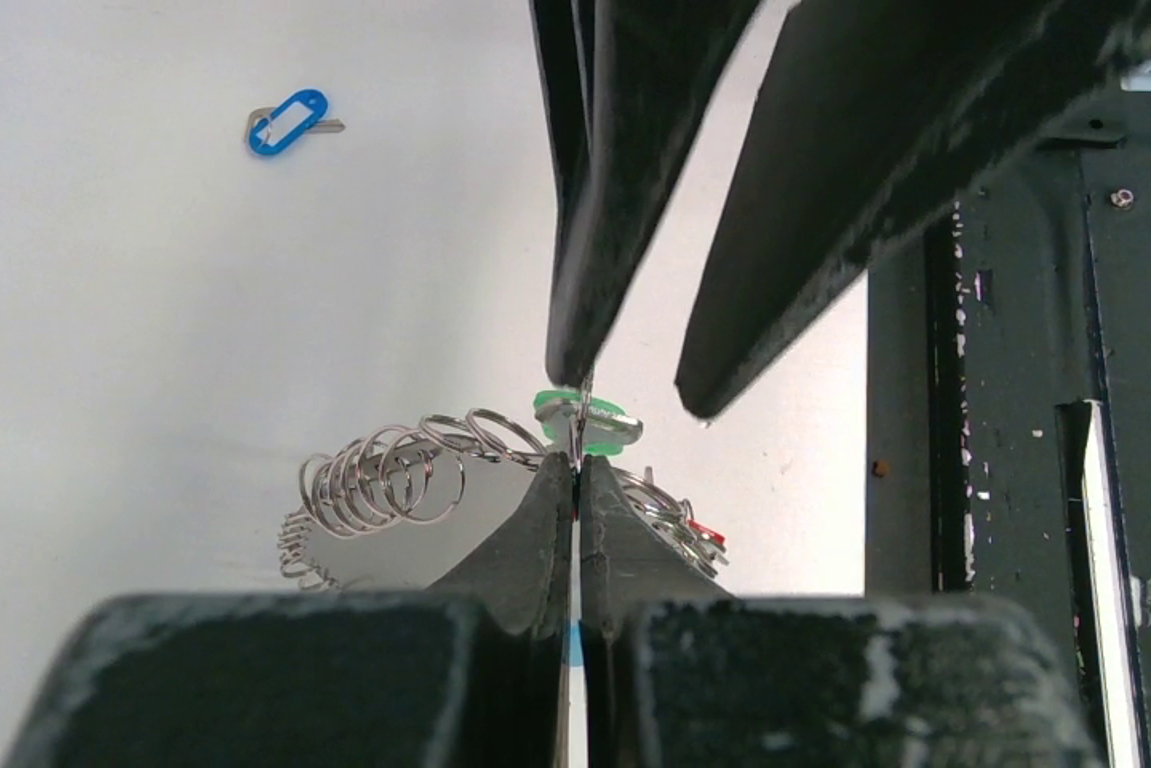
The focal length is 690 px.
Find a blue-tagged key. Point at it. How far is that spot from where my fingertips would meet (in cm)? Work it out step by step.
Where the fingertips would meet: at (577, 469), depth: about 14.9 cm
Blue-tagged key: at (301, 111), depth: about 36.7 cm
Forward = object depth - fingertip depth = 36.7 - 14.9 = 21.8 cm
Right of the fingertips: about -15.1 cm
Down from the fingertips: about -16.6 cm
Total distance = sqrt(forward^2 + right^2 + down^2) = sqrt(21.8^2 + (-15.1)^2 + (-16.6)^2) = 31.3 cm
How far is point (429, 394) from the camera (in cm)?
31.5
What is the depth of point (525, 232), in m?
0.342
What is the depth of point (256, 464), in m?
0.307
